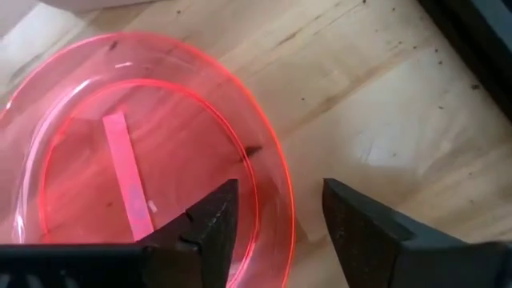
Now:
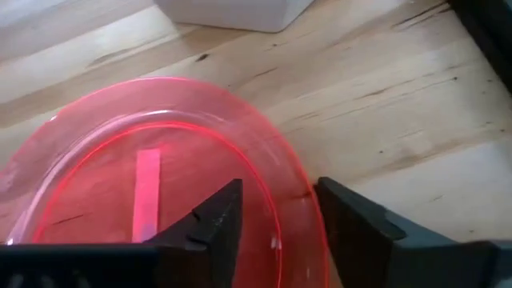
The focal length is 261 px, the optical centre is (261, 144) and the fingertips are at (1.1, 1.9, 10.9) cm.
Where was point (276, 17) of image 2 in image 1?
out of view
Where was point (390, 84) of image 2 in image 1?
[301, 24]
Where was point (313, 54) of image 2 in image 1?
[219, 10]
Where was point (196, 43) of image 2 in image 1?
[107, 27]
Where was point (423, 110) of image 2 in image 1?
[336, 45]
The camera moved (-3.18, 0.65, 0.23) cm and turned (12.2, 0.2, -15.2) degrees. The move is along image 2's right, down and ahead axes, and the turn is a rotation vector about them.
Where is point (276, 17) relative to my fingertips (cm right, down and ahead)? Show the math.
Match in image 1: out of view, so can't triangulate
Depth by eye ≈ 12.3 cm
Right of the camera = (x − centre x) × depth / focal length = (276 − 261) × 12.3 / 261 = 0.7 cm
Down from the camera = (y − centre y) × depth / focal length = (17 − 144) × 12.3 / 261 = -6.0 cm
From the fingertips = (right, down, depth) − fingertips = (0.7, -6.0, 12.3) − (1.1, 1.9, 10.9) = (-0.4, -7.9, 1.4) cm
Is that point where the fingertips would close? no
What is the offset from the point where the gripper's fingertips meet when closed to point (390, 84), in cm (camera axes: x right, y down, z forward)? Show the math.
Match in image 1: (301, 24)
Lens distortion: small
Corrected for the turn = (301, 24) rotated by (-12.2, -0.2, 15.2) degrees = (319, 99)
Disparity in x = 319 − 390 = -71 px
Pixels from centre = 319 − 261 = 58 px
Depth = (focal length × move right − pixels from centre × move ahead) / disparity = (261 × (-3.18) − 58 × 0.23) / (-71) = (-829.98 − 13.34) / (-71) = -843.32 / (-71) = 11.9 cm
Right of the camera = (x − centre x) × depth / focal length = (390 − 261) × 11.9 / 261 = 5.9 cm
Down from the camera = (y − centre y) × depth / focal length = (84 − 144) × 11.9 / 261 = -2.7 cm
From the fingertips = (right, down, depth) − fingertips = (5.9, -2.7, 11.9) − (1.1, 1.9, 10.9) = (4.8, -4.6, 1.0) cm
Is that point where the fingertips would close? no
